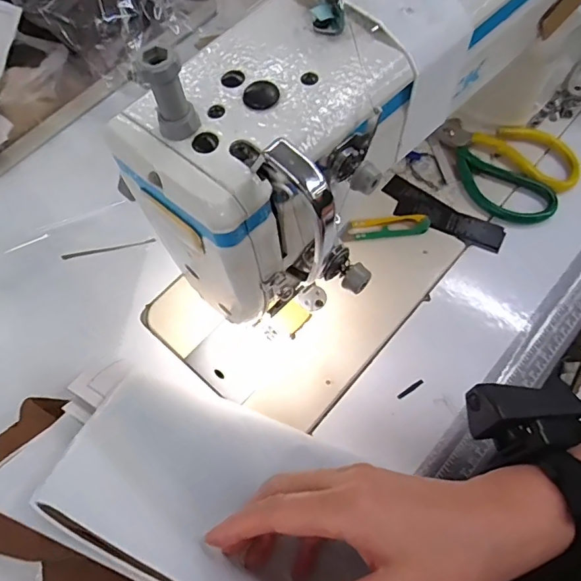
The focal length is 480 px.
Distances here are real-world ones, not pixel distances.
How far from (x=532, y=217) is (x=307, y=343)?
0.793 ft

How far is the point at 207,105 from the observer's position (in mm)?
219

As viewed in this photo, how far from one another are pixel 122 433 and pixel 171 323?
0.398ft

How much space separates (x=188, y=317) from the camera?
16.34 inches

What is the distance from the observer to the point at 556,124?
0.48 meters

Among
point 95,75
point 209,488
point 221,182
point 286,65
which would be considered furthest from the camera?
point 95,75

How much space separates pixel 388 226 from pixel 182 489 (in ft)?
0.92

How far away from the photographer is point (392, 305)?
0.41 metres

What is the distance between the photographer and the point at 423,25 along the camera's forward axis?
22.9cm

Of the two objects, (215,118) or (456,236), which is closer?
(215,118)

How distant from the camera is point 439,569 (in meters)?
0.24

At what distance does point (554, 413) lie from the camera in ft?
0.98

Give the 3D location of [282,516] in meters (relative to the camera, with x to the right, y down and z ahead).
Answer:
(-0.004, 0.121, 0.257)

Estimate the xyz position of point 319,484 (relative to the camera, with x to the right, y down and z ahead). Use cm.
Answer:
(1.6, 10.8, 26.8)

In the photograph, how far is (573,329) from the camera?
41.4 cm

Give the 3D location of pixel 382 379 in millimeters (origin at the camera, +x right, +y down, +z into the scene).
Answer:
(74, 72, 388)

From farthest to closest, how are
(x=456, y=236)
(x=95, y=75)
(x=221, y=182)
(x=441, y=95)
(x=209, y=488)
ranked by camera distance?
(x=95, y=75) → (x=456, y=236) → (x=209, y=488) → (x=441, y=95) → (x=221, y=182)

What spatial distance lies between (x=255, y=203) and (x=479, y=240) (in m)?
0.30

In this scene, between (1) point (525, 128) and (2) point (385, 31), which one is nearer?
(2) point (385, 31)

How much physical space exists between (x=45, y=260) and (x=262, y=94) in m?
0.35

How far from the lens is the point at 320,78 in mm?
221

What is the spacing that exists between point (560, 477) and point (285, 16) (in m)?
0.29
